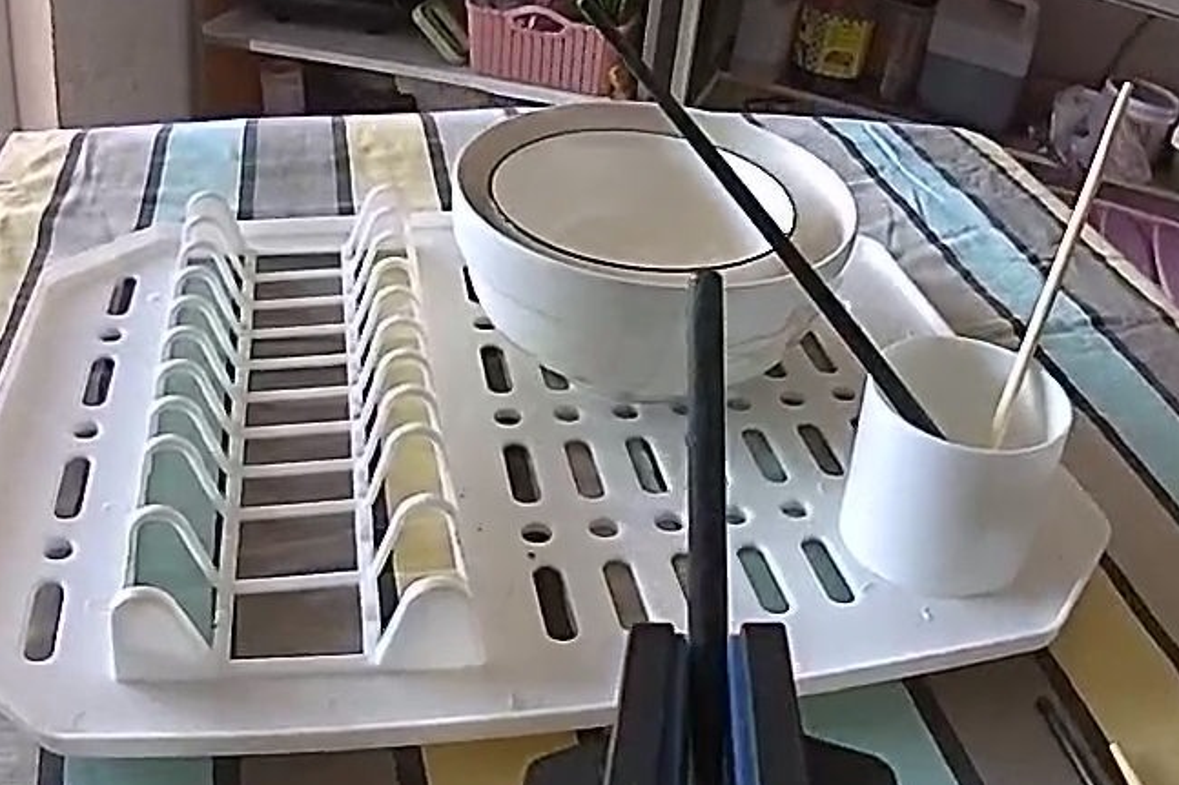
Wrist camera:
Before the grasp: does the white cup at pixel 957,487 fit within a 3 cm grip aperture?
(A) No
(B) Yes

(A) No

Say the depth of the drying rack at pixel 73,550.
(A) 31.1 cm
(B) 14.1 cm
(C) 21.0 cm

(A) 31.1 cm

